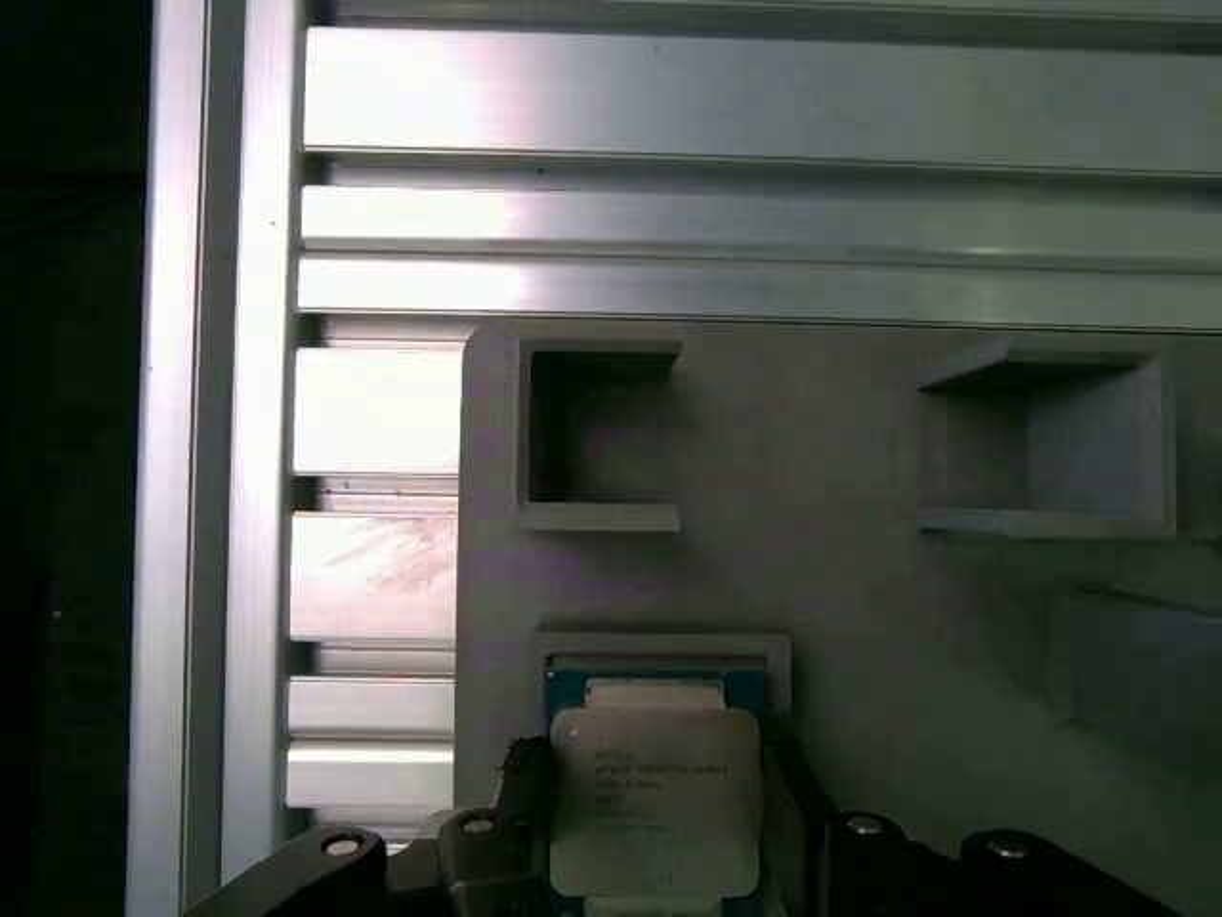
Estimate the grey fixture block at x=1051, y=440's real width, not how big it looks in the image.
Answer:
My estimate is 0.050m.
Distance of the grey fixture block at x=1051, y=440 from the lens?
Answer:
Around 0.170m.
